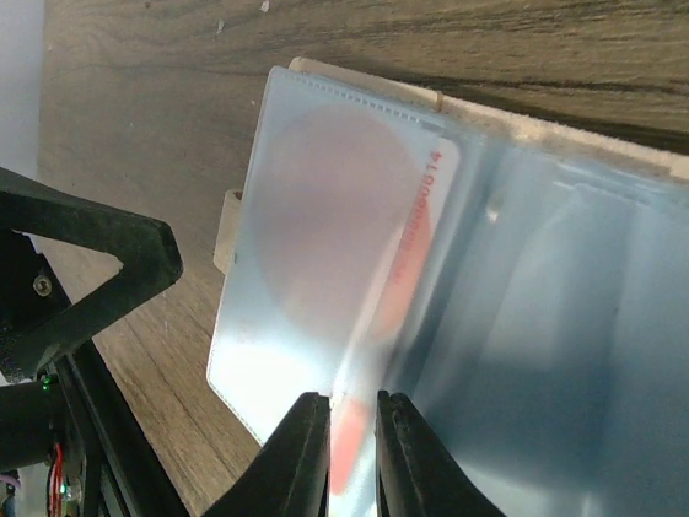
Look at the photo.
Going straight from the surface at (x=482, y=440) to the surface at (x=186, y=195) covers 6.3 inches.
Measured from the camera, the surface at (x=500, y=398) is 3.1 inches away.
distance from the surface at (x=337, y=437) to the surface at (x=500, y=398) is roughly 1.8 inches
As the crow flies, the surface at (x=656, y=226) to the surface at (x=415, y=475) is 1.7 inches.
Ranking the surface at (x=656, y=226) and the surface at (x=482, y=440) by depth, the farther comes out as the surface at (x=482, y=440).
Looking through the camera, the surface at (x=337, y=437) is about 4.3 inches away.
Judging by eye, the surface at (x=189, y=357) is 7.9 inches from the camera.
The depth of the surface at (x=186, y=195) is 7.9 inches.
